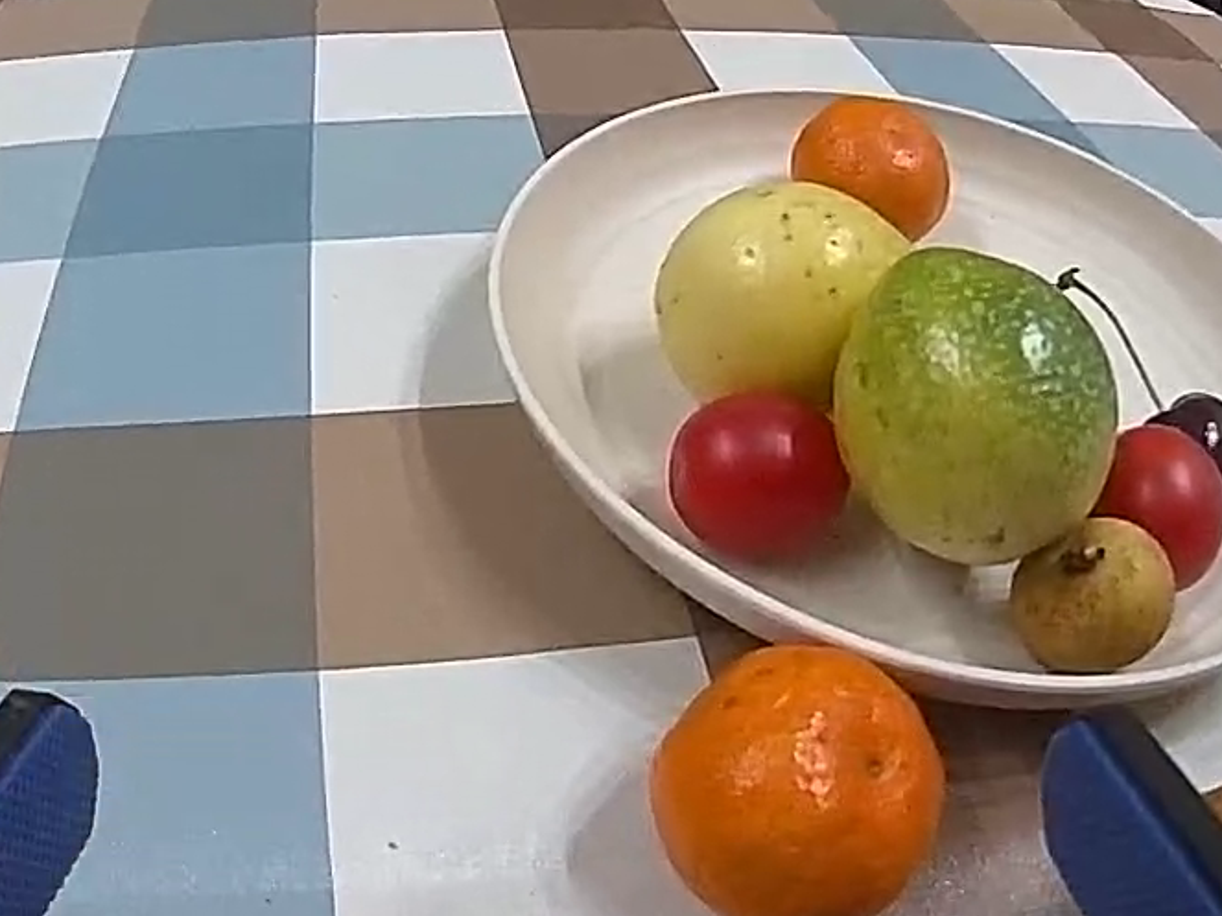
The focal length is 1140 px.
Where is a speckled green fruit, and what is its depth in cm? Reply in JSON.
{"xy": [968, 397], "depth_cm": 16.5}
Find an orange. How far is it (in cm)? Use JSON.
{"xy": [795, 787], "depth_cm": 13.7}
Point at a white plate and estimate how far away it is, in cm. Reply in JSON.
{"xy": [579, 247], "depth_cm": 26.4}
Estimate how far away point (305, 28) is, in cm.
38.4
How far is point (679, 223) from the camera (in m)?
0.282
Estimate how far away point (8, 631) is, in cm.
18.4
